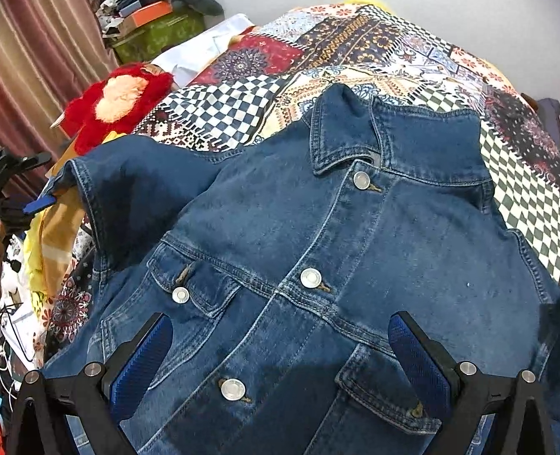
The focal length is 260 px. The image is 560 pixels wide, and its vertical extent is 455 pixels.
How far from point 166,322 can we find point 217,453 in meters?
0.096

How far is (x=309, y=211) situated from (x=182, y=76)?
602mm

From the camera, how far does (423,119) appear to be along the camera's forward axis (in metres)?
0.206

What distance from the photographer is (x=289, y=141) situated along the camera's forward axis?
0.867 feet

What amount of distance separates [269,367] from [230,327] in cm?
4.5

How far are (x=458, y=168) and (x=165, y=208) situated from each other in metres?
0.307

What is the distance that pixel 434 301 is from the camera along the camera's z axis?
0.169 metres

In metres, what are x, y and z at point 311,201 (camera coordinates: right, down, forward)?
(0.028, -0.023, 0.230)

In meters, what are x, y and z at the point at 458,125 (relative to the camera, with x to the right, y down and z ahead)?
(0.171, -0.101, 0.190)

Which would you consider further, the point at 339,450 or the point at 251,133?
the point at 251,133

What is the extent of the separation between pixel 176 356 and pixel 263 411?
0.280ft

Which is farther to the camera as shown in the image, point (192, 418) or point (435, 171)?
point (435, 171)

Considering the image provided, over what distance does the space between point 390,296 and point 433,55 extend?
20.37 inches

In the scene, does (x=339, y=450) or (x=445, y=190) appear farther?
(x=445, y=190)

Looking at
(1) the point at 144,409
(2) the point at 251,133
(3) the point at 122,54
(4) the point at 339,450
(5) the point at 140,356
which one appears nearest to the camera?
(5) the point at 140,356

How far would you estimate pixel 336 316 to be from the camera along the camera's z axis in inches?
6.89

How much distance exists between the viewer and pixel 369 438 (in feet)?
0.372

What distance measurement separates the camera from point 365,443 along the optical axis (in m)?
0.111

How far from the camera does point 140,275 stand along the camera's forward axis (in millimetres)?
252

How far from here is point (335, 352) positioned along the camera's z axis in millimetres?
161

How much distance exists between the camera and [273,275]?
0.199 m

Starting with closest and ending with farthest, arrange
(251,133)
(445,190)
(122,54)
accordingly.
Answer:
(445,190) → (251,133) → (122,54)

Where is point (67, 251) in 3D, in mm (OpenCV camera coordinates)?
(-308, 31, 276)
